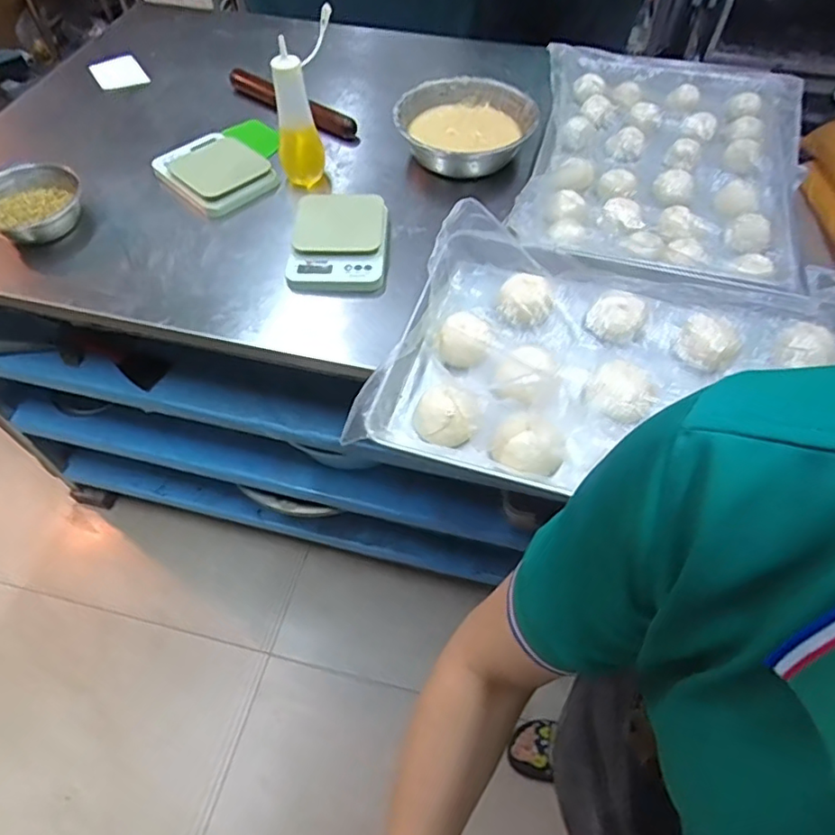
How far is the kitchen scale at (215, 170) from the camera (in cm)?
104.5
